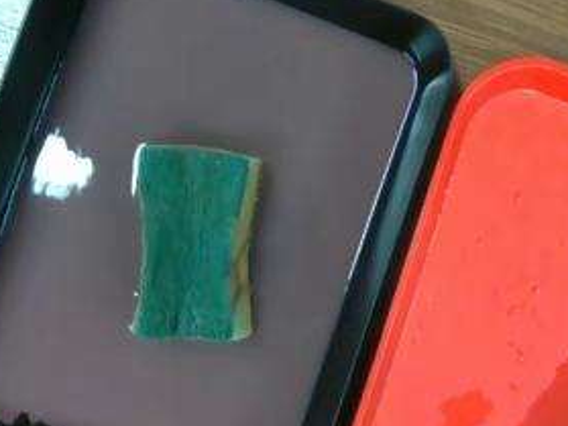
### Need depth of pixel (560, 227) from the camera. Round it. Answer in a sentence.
The camera sees pixel (560, 227) at a depth of 35cm.

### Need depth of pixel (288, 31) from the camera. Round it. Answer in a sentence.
The camera sees pixel (288, 31) at a depth of 35cm.

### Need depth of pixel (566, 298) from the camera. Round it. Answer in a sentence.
The camera sees pixel (566, 298) at a depth of 35cm.

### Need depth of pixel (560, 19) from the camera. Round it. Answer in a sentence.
The camera sees pixel (560, 19) at a depth of 35cm.

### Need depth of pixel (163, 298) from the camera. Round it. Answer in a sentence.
The camera sees pixel (163, 298) at a depth of 32cm.

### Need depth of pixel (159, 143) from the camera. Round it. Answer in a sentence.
The camera sees pixel (159, 143) at a depth of 35cm.

